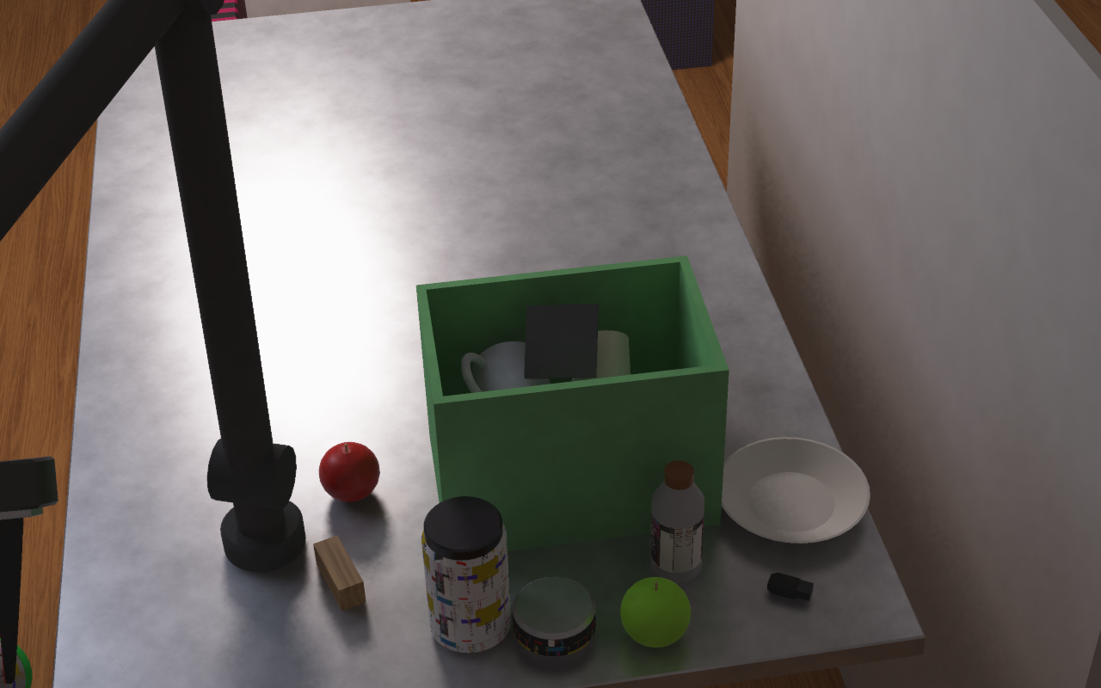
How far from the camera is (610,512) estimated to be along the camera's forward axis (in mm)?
1816

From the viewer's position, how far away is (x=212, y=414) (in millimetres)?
2015

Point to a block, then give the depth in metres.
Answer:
(340, 573), 1.768 metres

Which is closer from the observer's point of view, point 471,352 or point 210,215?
point 210,215

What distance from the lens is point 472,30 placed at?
2.736m

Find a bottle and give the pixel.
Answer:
[677,525]

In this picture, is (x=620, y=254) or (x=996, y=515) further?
(x=620, y=254)

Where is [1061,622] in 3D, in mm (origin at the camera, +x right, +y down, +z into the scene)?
(556, 303, 1848)

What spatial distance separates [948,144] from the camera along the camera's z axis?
6.594 ft

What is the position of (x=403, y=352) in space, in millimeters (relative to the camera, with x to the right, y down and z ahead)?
(-181, 10, 2099)

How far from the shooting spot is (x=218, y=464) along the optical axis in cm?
175.1

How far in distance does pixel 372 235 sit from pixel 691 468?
29.14 inches

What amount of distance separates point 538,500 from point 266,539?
293 millimetres

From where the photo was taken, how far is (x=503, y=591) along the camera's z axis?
168.8cm

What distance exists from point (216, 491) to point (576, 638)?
1.322 ft

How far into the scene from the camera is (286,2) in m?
3.967

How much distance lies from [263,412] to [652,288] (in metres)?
0.453

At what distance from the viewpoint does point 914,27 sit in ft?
6.804

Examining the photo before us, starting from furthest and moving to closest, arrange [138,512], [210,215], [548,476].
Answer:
1. [138,512]
2. [548,476]
3. [210,215]
